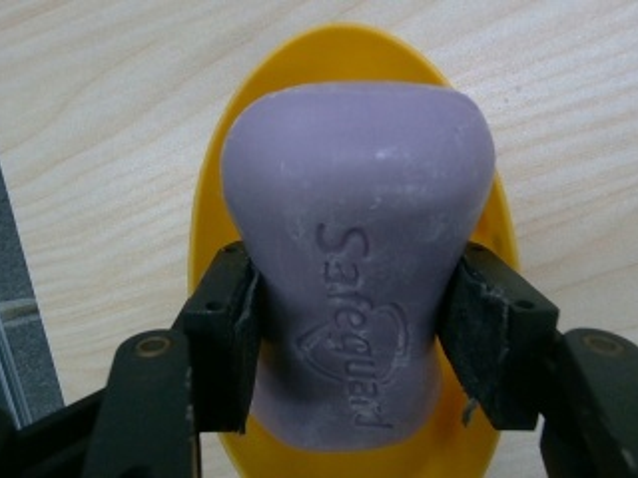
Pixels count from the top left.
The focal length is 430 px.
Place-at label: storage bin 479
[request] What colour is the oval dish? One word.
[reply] Yellow
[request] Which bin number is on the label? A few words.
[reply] Bin 479
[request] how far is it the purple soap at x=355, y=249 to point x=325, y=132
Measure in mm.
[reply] ~19 millimetres.
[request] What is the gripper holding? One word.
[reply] Soap
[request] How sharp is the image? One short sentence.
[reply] The image is slightly soft, but the main objects are clear.
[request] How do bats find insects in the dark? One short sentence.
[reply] Many bats use echolocation, listening for echoes of their calls.
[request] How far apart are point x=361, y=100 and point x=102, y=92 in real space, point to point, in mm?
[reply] ~139 millimetres.
